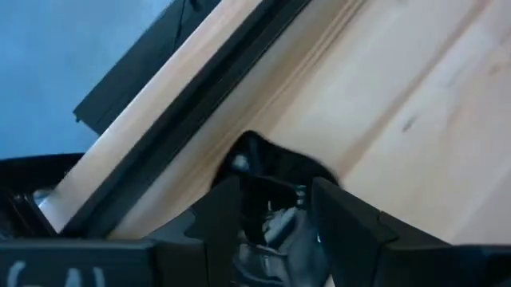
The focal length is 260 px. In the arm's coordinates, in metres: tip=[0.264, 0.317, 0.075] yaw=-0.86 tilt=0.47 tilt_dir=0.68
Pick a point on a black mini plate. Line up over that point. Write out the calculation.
Black mini plate: at (271, 163)
Spot straight below the gripper: (273, 186)
Gap right in the image ≈ -0.001 m
Gap up in the image ≈ 0.014 m
Image right, in the arm's axes = (cos(yaw), sin(yaw)) = (cos(-0.86), sin(-0.86)) = (0.652, -0.758)
Image up, in the arm's axes = (-sin(yaw), cos(yaw)) = (0.758, 0.652)
Move = gap right × image right + gap up × image up = -0.001 × (0.652, -0.758) + 0.014 × (0.758, 0.652) = (0.010, 0.010) m
Target = tip + move = (0.264, 0.317) + (0.010, 0.010) = (0.274, 0.327) m
Length of the move = √(0.010² + 0.010²) = 0.014 m
Lined up before moving (within 0.02 m)? 0.014 < 0.02, so yes
